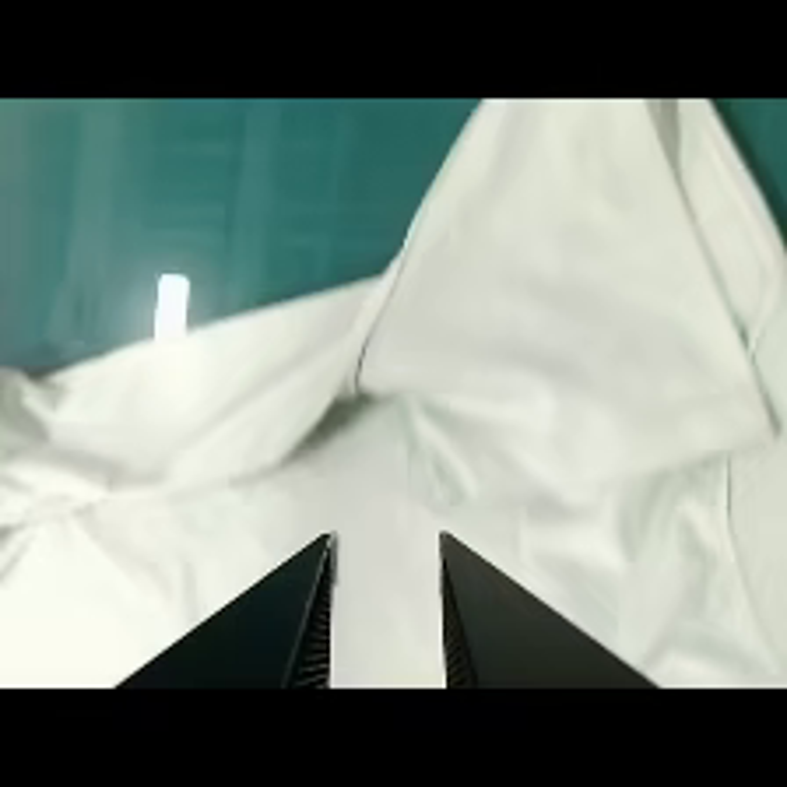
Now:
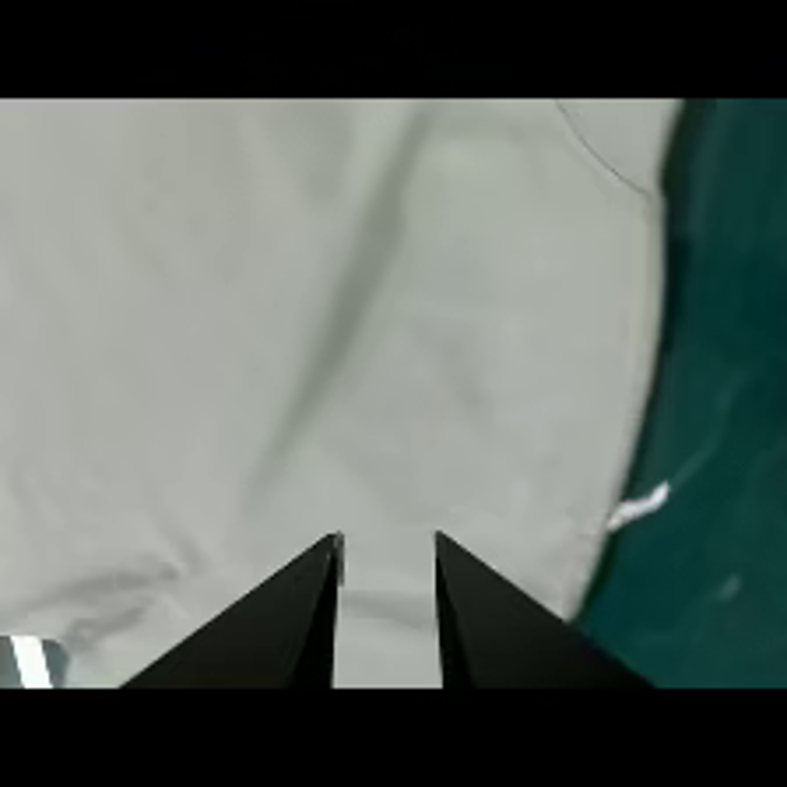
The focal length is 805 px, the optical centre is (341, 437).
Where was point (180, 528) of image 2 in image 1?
out of view
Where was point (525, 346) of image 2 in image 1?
out of view
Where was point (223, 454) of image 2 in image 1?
out of view
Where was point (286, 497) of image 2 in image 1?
out of view
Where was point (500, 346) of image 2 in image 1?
out of view
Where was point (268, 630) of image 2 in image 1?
on the gripper
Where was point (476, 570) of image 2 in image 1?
on the gripper
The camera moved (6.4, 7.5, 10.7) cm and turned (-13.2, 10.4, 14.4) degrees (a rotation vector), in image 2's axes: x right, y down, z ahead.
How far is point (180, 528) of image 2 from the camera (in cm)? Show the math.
Same point in image 1: out of view, so can't triangulate
Estimated depth ≈ 36.8 cm
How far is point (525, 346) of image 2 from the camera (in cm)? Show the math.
Same point in image 1: out of view, so can't triangulate
Estimated depth ≈ 27.6 cm
